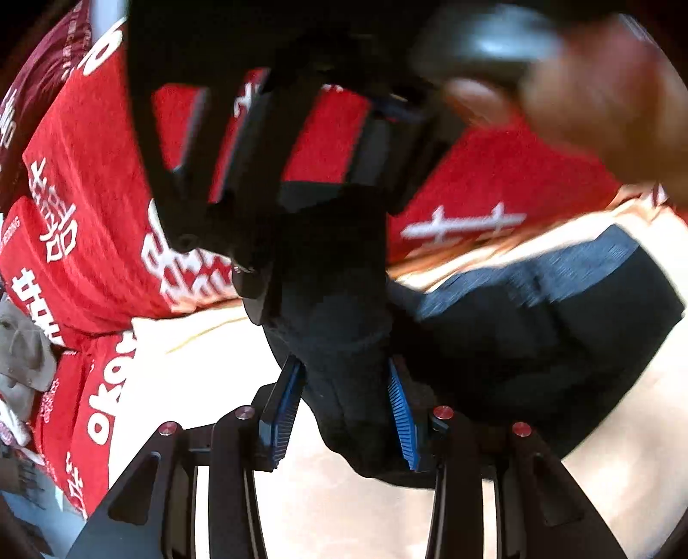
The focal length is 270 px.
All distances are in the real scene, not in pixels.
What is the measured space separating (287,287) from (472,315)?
6.34 inches

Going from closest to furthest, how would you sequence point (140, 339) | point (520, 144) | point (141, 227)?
point (520, 144), point (141, 227), point (140, 339)

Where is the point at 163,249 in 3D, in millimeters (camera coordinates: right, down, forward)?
(-266, -63, 316)

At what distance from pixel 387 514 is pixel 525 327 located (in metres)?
0.216

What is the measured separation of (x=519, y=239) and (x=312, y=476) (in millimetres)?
399

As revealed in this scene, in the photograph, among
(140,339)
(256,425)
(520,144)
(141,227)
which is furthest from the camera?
(140,339)

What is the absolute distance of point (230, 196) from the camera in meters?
0.071

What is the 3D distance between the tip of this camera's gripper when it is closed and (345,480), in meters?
0.173

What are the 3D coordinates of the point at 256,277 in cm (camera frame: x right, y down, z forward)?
(-3.4, -0.6, 9.7)

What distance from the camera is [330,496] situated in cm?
20.4

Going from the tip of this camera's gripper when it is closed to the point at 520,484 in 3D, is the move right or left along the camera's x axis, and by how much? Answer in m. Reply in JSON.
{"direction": "right", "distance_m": 0.044}

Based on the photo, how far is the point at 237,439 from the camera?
0.207 feet

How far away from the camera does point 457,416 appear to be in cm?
7.1

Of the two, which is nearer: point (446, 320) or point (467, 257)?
point (446, 320)

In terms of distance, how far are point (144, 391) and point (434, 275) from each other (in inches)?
19.47

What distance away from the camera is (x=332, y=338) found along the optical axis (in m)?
0.099

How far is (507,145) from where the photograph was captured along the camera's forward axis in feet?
0.777

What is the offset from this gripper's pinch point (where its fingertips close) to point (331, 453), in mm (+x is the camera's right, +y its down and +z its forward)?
(-14, 129, 104)

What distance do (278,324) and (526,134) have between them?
1.131 feet

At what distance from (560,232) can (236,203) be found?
1.406 ft

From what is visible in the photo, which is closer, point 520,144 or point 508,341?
point 508,341

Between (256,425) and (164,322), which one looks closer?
(256,425)

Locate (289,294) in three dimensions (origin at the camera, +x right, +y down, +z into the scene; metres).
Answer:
(-0.021, 0.001, 0.097)

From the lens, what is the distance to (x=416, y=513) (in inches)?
7.01

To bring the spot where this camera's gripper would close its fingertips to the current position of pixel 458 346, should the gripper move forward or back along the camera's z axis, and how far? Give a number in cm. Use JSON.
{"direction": "forward", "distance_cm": 5.5}

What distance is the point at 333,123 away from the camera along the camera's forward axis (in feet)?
0.816

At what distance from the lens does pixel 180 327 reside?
0.398m
